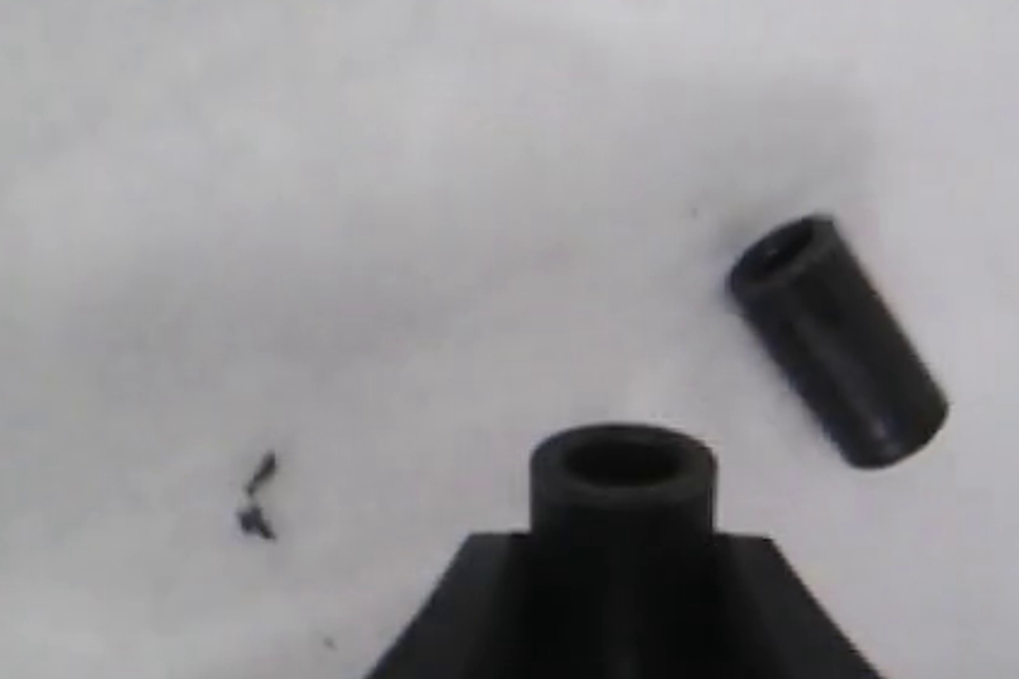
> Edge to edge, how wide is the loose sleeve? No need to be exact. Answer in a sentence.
The real-world width of the loose sleeve is close to 2 centimeters.
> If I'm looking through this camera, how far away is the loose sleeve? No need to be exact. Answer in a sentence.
Measured from the camera, the loose sleeve is 19 centimeters away.
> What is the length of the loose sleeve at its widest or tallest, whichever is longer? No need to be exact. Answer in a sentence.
End to end, the loose sleeve spans about 4 centimeters.
